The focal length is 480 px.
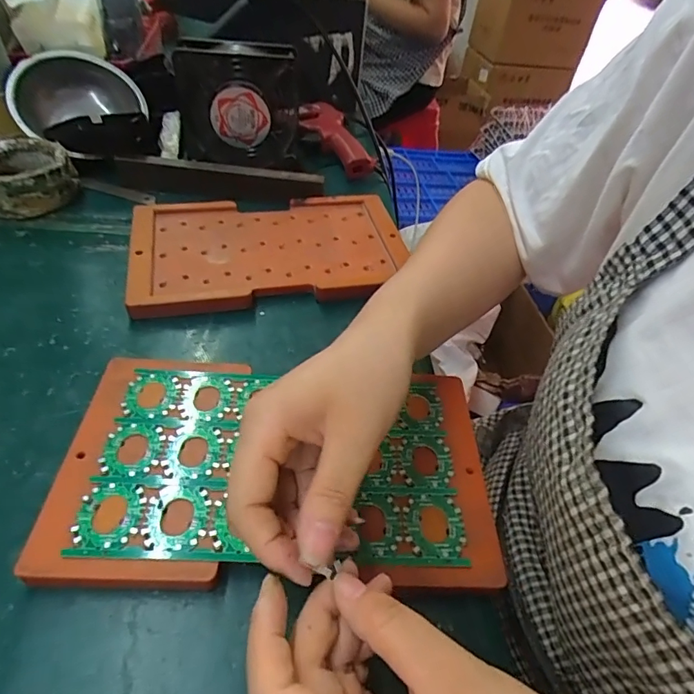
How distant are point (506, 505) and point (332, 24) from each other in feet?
1.912

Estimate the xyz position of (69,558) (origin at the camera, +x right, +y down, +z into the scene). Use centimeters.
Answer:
(-13.4, 10.2, 23.0)

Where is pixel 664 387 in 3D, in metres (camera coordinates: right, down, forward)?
(0.126, 0.016, 0.190)

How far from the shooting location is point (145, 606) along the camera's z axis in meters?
0.234

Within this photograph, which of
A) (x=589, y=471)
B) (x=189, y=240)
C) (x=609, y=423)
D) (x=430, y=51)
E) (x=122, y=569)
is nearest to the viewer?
(x=589, y=471)

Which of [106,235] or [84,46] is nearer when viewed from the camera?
[106,235]

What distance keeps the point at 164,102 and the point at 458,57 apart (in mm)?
2075

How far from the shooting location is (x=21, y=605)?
0.227 metres

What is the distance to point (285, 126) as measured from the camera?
22.57 inches

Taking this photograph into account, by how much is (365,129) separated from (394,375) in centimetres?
53.5

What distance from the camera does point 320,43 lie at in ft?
1.958

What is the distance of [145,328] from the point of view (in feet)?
1.193

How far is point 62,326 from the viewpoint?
35.1 cm

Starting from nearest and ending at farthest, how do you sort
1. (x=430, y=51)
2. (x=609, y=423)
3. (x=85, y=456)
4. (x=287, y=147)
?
1. (x=609, y=423)
2. (x=85, y=456)
3. (x=287, y=147)
4. (x=430, y=51)

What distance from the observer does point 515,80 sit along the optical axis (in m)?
2.404

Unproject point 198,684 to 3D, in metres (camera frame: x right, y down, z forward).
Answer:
(-0.067, 0.151, 0.214)

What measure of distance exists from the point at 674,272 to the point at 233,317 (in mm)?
291

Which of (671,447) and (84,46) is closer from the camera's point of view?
(671,447)

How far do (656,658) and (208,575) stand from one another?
0.186 meters

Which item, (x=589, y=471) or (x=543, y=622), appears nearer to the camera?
(x=589, y=471)

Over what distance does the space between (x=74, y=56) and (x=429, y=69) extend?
1096 millimetres

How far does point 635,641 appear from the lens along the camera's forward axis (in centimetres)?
16.2

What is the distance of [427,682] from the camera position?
0.507 feet
